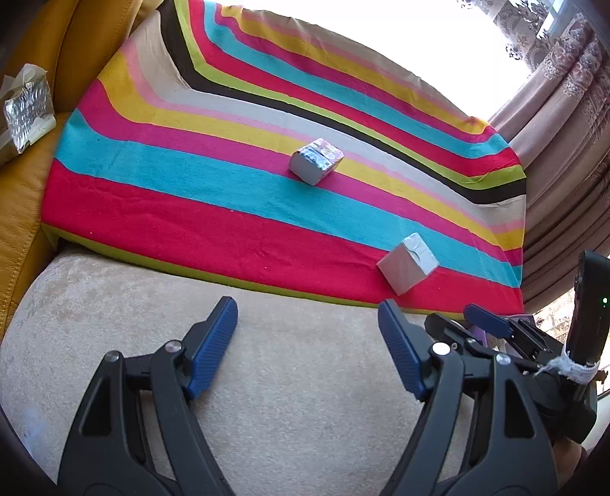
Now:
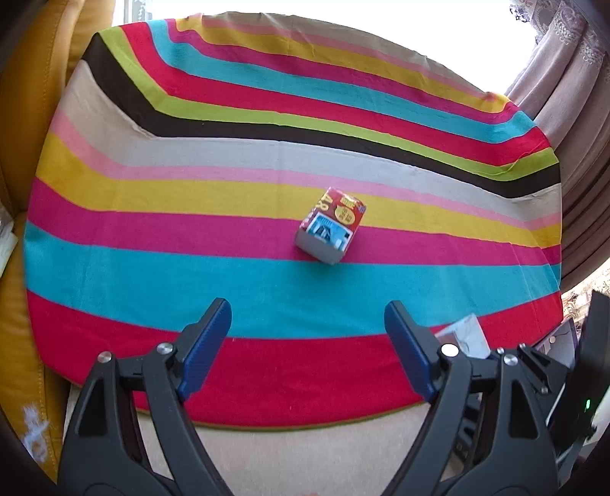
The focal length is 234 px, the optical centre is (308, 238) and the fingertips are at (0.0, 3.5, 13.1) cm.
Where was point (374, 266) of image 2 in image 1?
[344, 197]
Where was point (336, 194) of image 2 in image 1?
[324, 142]
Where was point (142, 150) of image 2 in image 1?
[179, 94]
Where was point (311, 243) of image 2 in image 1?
[301, 164]
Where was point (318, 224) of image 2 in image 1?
[308, 152]
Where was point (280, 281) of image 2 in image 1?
[273, 185]
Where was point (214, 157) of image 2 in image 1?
[236, 110]
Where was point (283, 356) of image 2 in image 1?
[266, 230]
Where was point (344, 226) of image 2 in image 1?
[326, 159]
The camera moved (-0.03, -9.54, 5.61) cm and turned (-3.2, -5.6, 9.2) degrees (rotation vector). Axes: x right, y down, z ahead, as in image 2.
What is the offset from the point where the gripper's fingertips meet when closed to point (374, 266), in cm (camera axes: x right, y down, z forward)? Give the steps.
Same point in image 1: (344, 197)
Lens distortion: small
With the camera's turn undone = (344, 197) rotated by (3.2, 5.6, -9.2) degrees = (360, 175)
Parallax in y = 175 - 266 = -91 px
Pixels from centre = 175 - 238 = -63 px
Depth = (focal length * move down - pixels from centre * move ahead) / parallax = (234 * (-9.54) - (-63) * 5.61) / (-91) = (-2232.36 - (-353.43)) / (-91) = -1878.93 / (-91) = 20.6 cm
Right of the camera: about 6.0 cm
Down from the camera: about 2.6 cm
From the fingertips = (right, down, depth) - fingertips = (6.0, 2.6, 20.6) - (0.0, 3.5, 13.1) = (6.0, -0.9, 7.5) cm
Between the fingers? no
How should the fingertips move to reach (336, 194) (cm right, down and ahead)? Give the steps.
Same point in image 1: (324, 142)
Lens distortion: too large to triangulate
Depth by eye: about 19.8 cm
Right of the camera = (x - centre x) * depth / focal length = (336 - 308) * 19.8 / 234 = 2.4 cm
Down from the camera = (y - centre y) * depth / focal length = (194 - 238) * 19.8 / 234 = -3.7 cm
From the fingertips = (right, down, depth) - fingertips = (2.4, -3.7, 19.8) - (0.0, 3.5, 13.1) = (2.4, -7.2, 6.7) cm
Between the fingers? no
